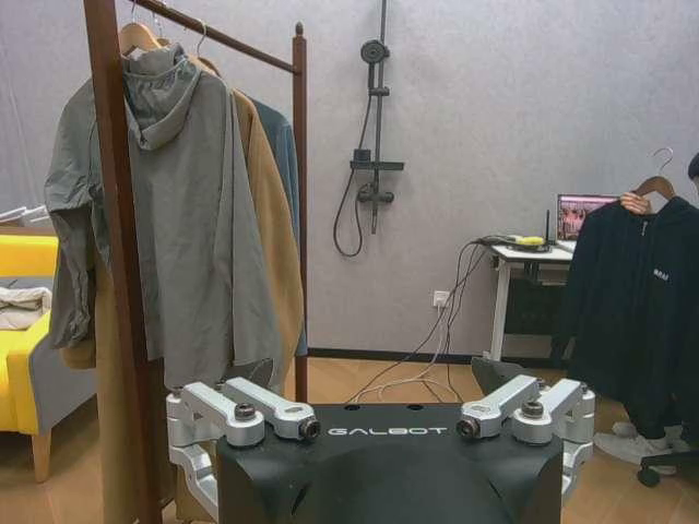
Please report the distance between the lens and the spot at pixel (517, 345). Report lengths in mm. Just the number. 2493
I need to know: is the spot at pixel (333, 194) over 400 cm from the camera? No
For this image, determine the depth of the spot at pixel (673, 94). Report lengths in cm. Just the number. 215.9
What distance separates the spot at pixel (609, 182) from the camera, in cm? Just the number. 226.9
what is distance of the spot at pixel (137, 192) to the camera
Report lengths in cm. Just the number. 86.2
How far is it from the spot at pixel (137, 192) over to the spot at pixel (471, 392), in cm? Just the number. 186.9
